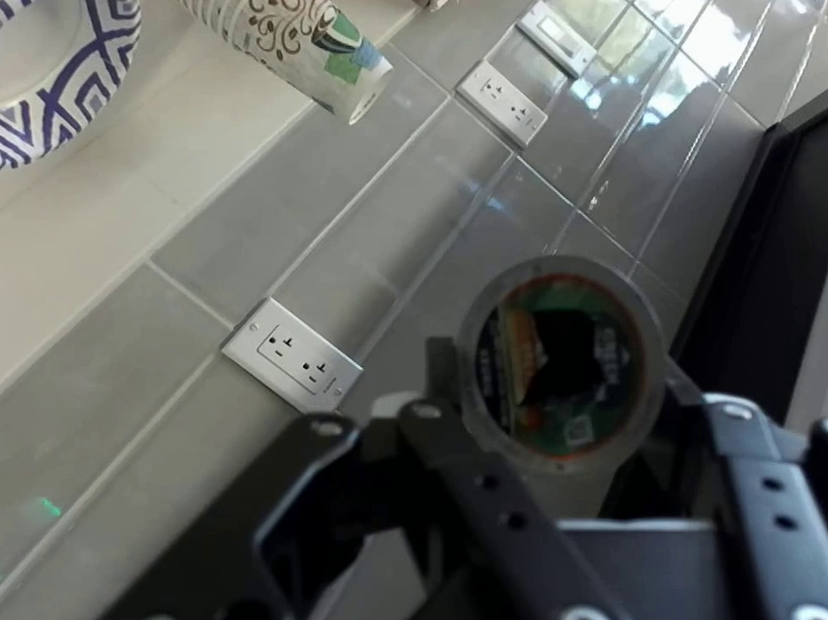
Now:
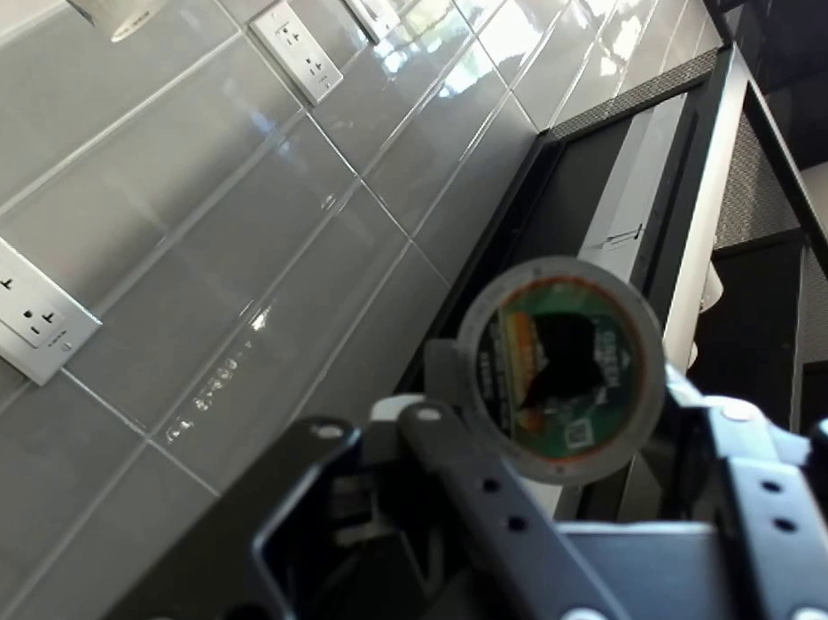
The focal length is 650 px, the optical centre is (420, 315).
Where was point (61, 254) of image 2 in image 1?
[325, 313]
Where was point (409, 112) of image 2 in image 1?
[615, 141]
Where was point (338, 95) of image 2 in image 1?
[544, 134]
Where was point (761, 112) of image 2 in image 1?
out of view
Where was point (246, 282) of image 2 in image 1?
hidden
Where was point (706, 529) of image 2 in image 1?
on the gripper
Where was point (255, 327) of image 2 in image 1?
hidden
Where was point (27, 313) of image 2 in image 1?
[305, 365]
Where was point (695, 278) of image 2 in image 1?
out of view
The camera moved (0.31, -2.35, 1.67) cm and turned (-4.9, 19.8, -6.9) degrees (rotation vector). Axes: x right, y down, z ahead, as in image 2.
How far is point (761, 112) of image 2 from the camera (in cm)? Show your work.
Match in image 1: out of view, so can't triangulate
Depth ≈ 82.0 cm
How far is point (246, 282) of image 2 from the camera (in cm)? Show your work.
Match in image 1: hidden, so can't triangulate
Depth ≈ 60.8 cm
